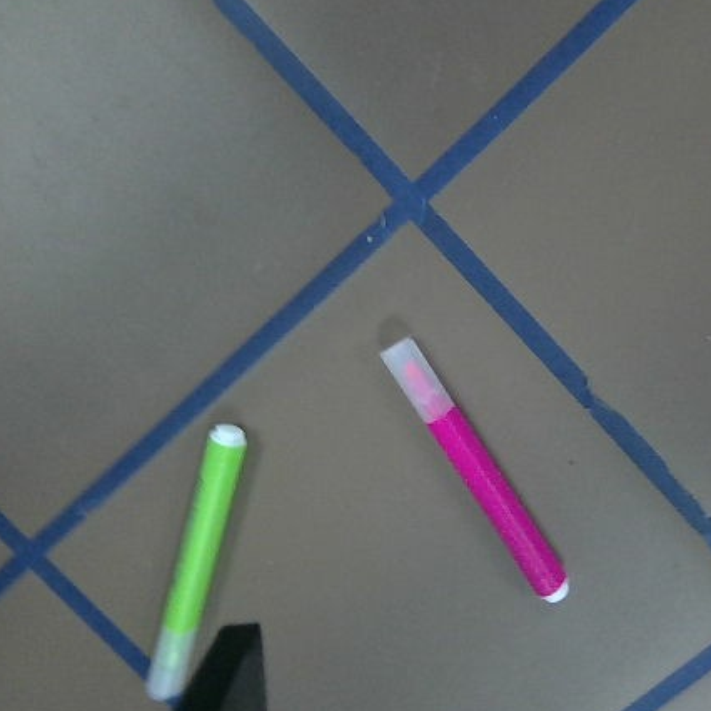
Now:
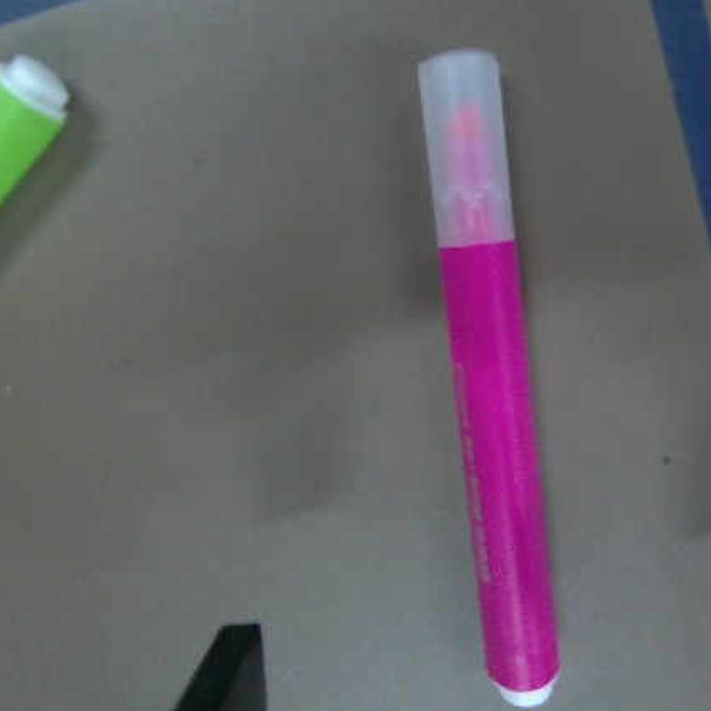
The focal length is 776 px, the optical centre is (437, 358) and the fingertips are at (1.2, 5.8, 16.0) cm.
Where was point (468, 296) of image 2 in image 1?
[446, 440]
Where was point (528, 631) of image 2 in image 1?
[542, 567]
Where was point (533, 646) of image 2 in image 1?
[549, 571]
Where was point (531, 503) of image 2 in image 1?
[517, 507]
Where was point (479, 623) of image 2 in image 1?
[523, 572]
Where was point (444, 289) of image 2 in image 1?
[438, 444]
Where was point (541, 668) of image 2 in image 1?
[556, 580]
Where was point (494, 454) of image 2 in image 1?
[488, 496]
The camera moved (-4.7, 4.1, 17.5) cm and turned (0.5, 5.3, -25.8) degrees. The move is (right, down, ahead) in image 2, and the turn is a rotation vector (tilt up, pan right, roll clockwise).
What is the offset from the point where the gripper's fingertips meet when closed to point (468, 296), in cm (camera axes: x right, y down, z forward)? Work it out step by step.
In image 1: (446, 440)
Lens distortion: small
With the camera's turn undone = (446, 440) rotated by (-0.5, -5.3, 25.8) degrees = (338, 427)
Shift in y = 427 - 296 = 131 px
Pixels from centre = 427 - 358 = 69 px
Depth = (focal length · move down - pixels from centre · move ahead) / shift = (776 · 4.1 - 69 · 17.5) / 131 = (3181.6 - 1207.5) / 131 = 1974.1 / 131 = 15.1 cm
Right of the camera = (x - centre x) · depth / focal length = (468 - 437) · 15.1 / 776 = 0.6 cm
Down from the camera = (y - centre y) · depth / focal length = (296 - 358) · 15.1 / 776 = -1.2 cm
Offset = (right, down, depth) - fingertips = (0.6, -1.2, 15.1) - (1.2, 5.8, 16.0) = (-0.6, -7.0, -0.9) cm
Between the fingers? no
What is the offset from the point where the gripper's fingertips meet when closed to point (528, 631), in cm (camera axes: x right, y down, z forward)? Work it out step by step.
In image 1: (542, 567)
Lens distortion: small
With the camera's turn undone = (542, 567) rotated by (-0.5, -5.3, 25.8) degrees = (370, 583)
Shift in x = 370 - 528 = -158 px
Pixels from centre = 370 - 437 = -67 px
Depth = (focal length · move right - pixels from centre · move ahead) / shift = (776 · (-4.7) - (-67) · 17.5) / (-158) = (-3647.2 - (-1172.5)) / (-158) = -2474.7 / (-158) = 15.7 cm
Right of the camera = (x - centre x) · depth / focal length = (528 - 437) · 15.7 / 776 = 1.8 cm
Down from the camera = (y - centre y) · depth / focal length = (631 - 358) · 15.7 / 776 = 5.5 cm
Offset = (right, down, depth) - fingertips = (1.8, 5.5, 15.7) - (1.2, 5.8, 16.0) = (0.6, -0.3, -0.3) cm
Between the fingers? yes
